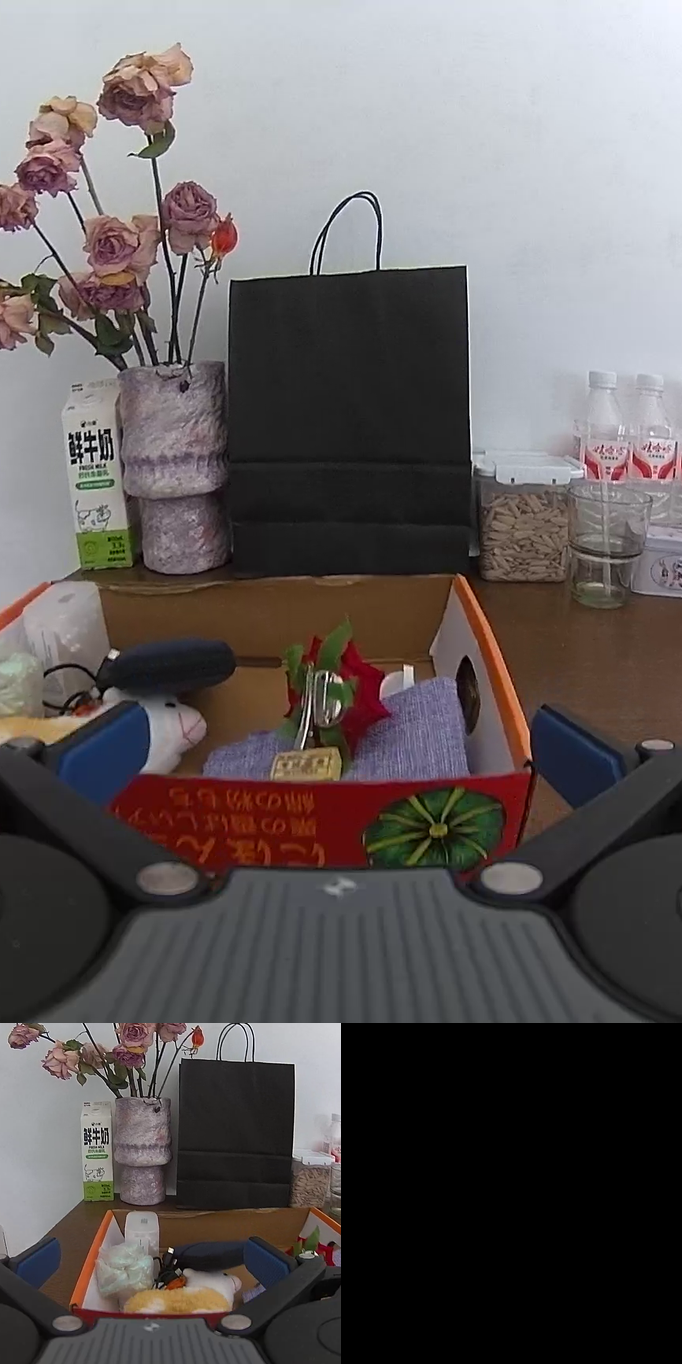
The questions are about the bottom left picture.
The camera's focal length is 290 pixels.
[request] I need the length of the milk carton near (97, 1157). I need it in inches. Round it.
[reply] It's about 9 in long.
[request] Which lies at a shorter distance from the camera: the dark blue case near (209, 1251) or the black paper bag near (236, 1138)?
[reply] The dark blue case, it seems.
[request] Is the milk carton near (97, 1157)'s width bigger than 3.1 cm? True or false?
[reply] True
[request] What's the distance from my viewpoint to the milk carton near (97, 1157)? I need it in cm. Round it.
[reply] It's about 67 cm away.
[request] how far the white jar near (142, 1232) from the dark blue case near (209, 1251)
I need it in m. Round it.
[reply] Roughly 0.08 m.
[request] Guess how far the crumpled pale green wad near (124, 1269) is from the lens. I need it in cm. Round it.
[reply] Approximately 27 cm.
